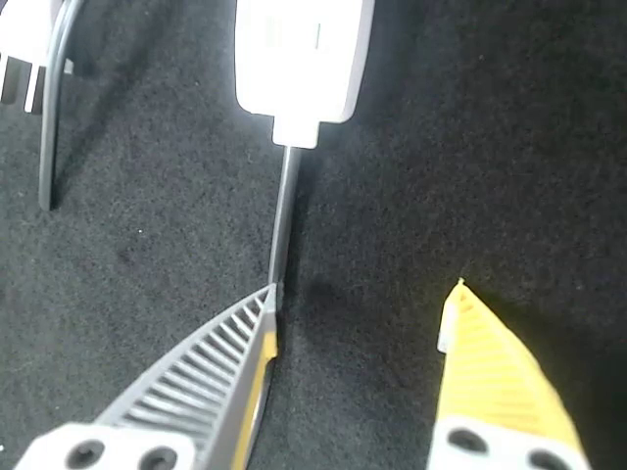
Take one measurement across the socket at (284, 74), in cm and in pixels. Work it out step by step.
Physical size: about 3.1 cm
Opposite edges: (235, 74), (361, 74)
Size in the image = 361 - 235 = 126 px
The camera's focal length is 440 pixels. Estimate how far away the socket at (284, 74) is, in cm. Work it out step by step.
Depth = focal length * physical size / size in the image = 440 * 3.1 / 126 = 10.8 cm
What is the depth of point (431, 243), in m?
0.119
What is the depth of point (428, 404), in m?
0.124
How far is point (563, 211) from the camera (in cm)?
10.9
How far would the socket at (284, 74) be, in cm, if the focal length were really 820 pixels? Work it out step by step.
Depth = focal length * physical size / size in the image = 820 * 3.1 / 126 = 20.2 cm
